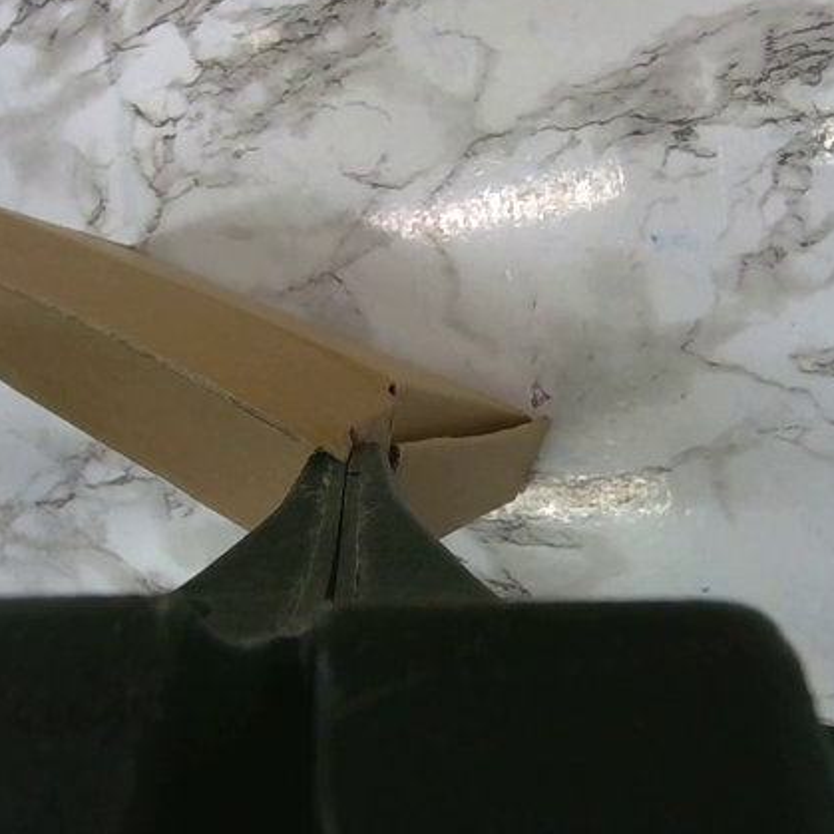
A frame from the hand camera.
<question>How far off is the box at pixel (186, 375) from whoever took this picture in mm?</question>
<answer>174 mm</answer>
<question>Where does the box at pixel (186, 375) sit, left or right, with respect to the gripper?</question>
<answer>left</answer>
